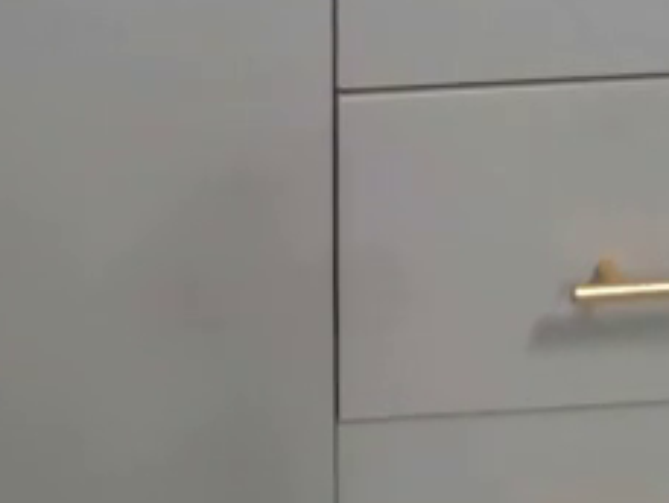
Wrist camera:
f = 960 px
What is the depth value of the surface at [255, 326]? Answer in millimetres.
That's 527 millimeters.
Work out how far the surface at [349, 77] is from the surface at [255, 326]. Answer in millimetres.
Straight line: 149 millimeters.
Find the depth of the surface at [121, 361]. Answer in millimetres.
Depth: 535 millimeters.
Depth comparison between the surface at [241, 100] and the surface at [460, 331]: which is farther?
Looks like the surface at [460, 331].
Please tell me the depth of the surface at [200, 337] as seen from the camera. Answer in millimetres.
Its depth is about 529 millimeters.
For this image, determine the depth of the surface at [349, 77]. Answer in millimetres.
Somewhere near 456 millimeters.
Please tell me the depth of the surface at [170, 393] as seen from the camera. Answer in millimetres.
The surface at [170, 393] sits about 549 millimeters away.
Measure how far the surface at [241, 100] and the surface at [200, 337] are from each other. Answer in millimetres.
It comes to 142 millimeters.
